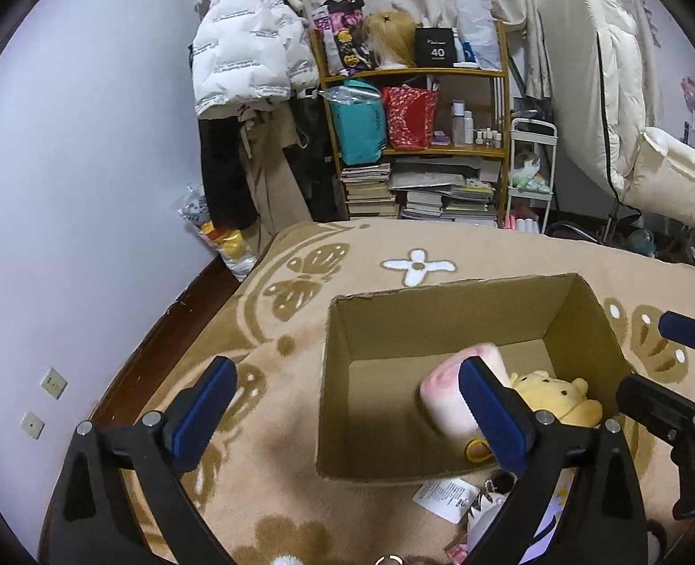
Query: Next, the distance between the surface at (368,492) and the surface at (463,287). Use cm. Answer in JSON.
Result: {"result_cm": 19.9}
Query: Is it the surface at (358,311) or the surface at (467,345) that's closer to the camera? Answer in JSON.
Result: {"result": "surface at (358,311)"}
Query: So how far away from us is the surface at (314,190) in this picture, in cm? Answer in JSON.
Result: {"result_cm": 112.8}
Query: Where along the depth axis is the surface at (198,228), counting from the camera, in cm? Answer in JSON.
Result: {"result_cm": 97.7}
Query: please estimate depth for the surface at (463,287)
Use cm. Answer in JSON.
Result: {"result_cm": 21.3}
